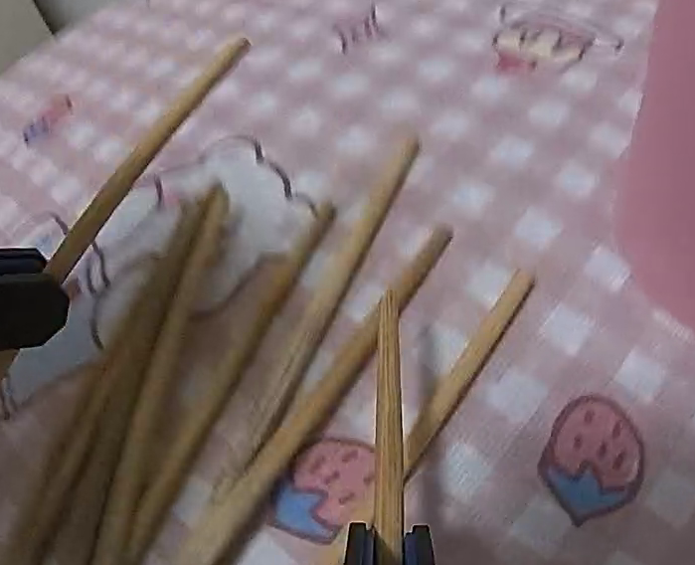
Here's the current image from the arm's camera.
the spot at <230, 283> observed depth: 18.6 centimeters
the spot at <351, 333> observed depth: 16.8 centimeters
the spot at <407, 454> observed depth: 14.4 centimeters
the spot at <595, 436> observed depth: 13.8 centimeters
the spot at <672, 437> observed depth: 13.4 centimeters
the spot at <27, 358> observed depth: 18.8 centimeters
